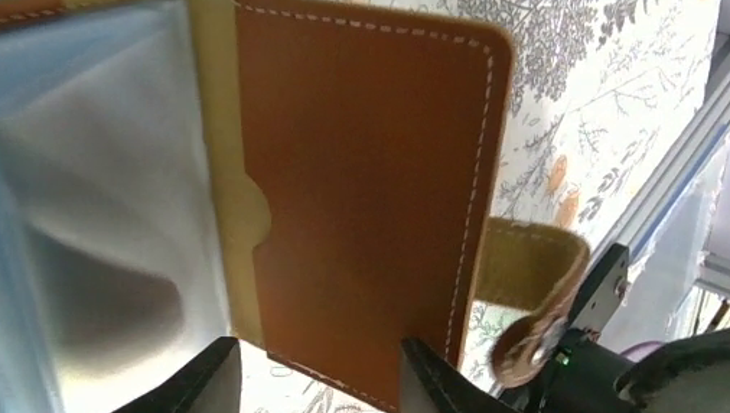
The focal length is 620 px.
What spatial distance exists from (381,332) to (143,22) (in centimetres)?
8.9

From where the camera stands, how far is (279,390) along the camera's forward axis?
222 millimetres

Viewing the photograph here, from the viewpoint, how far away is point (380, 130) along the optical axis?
0.419 feet

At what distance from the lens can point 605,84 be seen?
34.2 centimetres

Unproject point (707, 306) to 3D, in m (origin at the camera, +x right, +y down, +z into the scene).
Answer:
(0.438, 0.130, 0.806)

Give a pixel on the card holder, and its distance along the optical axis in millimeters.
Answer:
[351, 185], 138 millimeters

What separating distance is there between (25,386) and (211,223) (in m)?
0.061

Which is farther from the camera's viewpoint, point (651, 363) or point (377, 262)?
point (377, 262)

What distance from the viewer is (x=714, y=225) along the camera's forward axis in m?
0.681

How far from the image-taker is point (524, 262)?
0.437 ft

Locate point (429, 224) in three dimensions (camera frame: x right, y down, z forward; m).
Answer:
(0.013, 0.004, 0.131)

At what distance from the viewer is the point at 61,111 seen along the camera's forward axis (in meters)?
0.124

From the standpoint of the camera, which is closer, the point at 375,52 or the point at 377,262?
the point at 375,52

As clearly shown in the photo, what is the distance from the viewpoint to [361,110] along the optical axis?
0.128 meters

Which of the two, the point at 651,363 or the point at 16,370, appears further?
the point at 16,370

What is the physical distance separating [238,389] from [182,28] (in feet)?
0.265

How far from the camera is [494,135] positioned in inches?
4.59

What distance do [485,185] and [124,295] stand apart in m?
0.092
